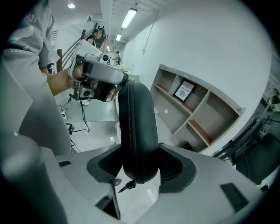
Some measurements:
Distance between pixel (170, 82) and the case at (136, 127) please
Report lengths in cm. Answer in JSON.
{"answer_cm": 81.9}

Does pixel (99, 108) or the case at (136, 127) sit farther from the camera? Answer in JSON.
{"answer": "pixel (99, 108)"}

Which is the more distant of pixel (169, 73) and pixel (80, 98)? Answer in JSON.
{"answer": "pixel (169, 73)"}

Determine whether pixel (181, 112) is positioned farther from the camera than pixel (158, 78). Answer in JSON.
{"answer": false}

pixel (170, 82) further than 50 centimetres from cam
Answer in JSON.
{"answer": true}

